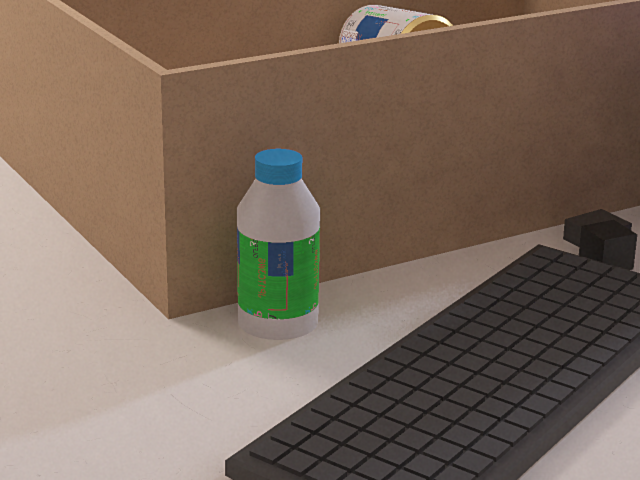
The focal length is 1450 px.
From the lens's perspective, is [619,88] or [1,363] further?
[619,88]

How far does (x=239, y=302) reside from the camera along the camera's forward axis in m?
0.954

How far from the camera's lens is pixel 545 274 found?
3.288 feet

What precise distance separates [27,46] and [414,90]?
12.34 inches

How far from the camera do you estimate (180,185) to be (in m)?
0.936

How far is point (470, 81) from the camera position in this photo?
3.364 feet

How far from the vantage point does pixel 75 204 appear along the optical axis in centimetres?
108.9

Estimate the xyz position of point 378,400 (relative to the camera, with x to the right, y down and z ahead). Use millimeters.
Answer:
(34, 93, 844)

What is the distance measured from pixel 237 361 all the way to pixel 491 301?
0.575ft

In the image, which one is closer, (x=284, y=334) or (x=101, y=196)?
(x=284, y=334)

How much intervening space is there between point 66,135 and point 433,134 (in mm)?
272

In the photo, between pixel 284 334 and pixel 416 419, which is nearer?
pixel 416 419

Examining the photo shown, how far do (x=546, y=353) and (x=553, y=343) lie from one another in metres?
0.019

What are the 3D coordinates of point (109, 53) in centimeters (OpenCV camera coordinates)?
(-14.0, -12.4, 96.8)

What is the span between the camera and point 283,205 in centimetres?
91.4

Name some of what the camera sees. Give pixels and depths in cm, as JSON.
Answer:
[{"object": "keyboard", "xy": [469, 382], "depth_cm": 86.5}, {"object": "bottle", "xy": [278, 250], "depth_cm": 91.9}]

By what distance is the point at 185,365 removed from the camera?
91.3 cm

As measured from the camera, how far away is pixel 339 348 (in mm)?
936
